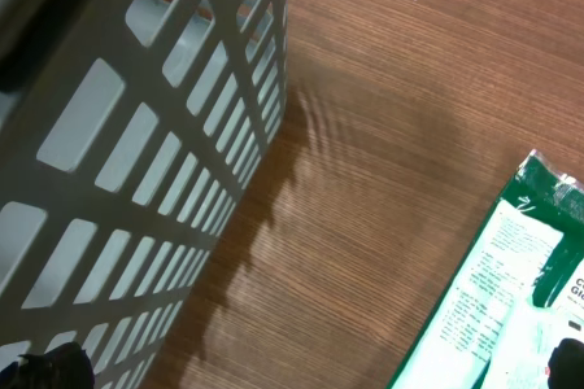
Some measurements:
[INFO] Wrist camera up/down from the gripper's centerline toward the grey slotted basket @ (83, 170): up
[INFO] required lateral move for the green glove pack @ (565, 261): right
[INFO] the grey slotted basket @ (83, 170) L/R of the fingertips: left
[INFO] the green glove pack @ (565, 261) distance along gripper axis (centimetres): 20
[INFO] remaining TCP advance to the grey slotted basket @ (83, 170) (centimetres): 4
